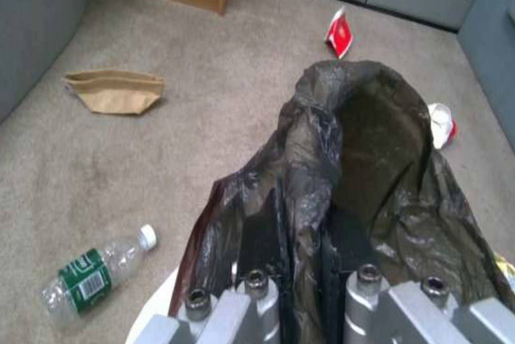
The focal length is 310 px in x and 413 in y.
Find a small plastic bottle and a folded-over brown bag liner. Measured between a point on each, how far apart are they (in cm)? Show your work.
Small plastic bottle: pixel (87, 279), depth ≈ 46.1 cm
Folded-over brown bag liner: pixel (110, 91), depth ≈ 72.7 cm
Gap in the image plane ≈ 30.5 cm
Depth gap = 72.7 − 46.1 = 26.6 cm
Distance = √(gap in the image plane² + depth gap²) = √(30.5² + 26.6²) = 40.5 cm
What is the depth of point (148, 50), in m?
0.875
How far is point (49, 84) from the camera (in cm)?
72.7
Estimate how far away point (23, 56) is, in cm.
66.8
